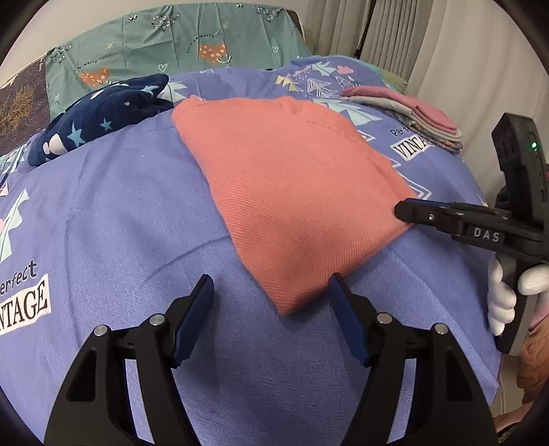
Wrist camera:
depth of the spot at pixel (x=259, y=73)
63 cm

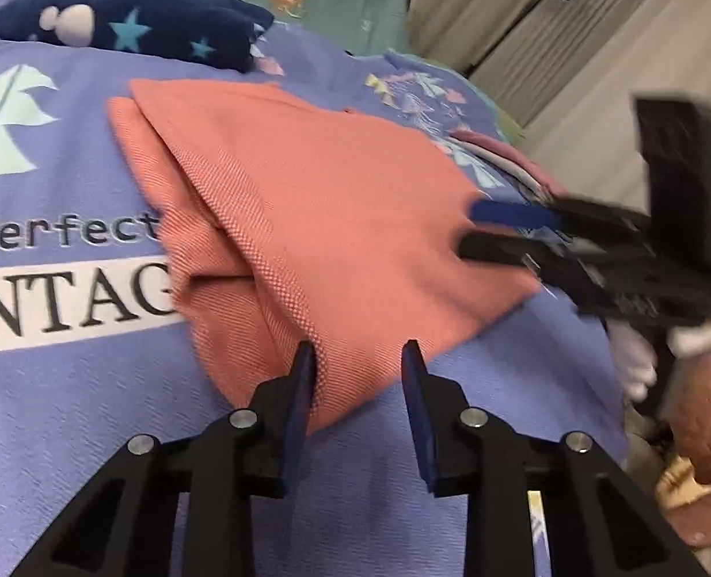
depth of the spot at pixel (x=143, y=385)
11 cm

